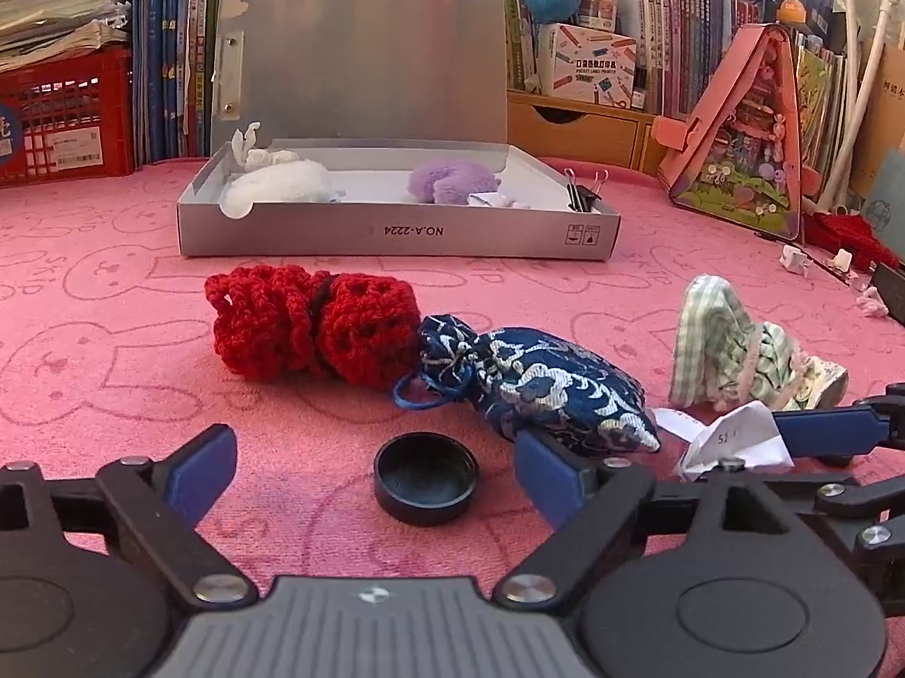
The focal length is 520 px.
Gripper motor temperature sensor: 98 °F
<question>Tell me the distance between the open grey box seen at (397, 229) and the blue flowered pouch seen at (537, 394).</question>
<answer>7.5 inches</answer>
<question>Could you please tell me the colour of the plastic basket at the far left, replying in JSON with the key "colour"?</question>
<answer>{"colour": "red"}</answer>
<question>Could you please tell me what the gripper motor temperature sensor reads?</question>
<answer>It reads 98 °F.</answer>
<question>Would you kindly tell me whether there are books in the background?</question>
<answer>Yes, there are.</answer>
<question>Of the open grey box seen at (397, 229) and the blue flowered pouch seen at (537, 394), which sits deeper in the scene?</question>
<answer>The open grey box</answer>
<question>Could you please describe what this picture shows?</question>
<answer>A gripper reaches over a pink, rabbit-patterned cloth holding small fabric items, a round black object and an open box, with books and a red basket behind.</answer>
